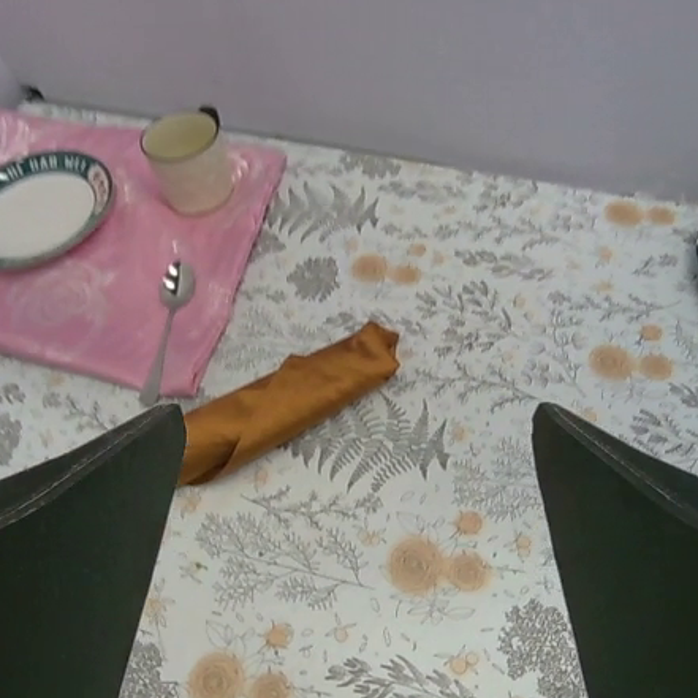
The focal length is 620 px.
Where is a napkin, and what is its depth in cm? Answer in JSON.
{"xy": [268, 412], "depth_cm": 54.2}
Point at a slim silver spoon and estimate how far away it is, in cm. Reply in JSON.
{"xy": [179, 280], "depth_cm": 65.9}
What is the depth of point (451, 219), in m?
0.71
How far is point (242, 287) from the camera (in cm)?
67.3
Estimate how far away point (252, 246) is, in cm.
69.6
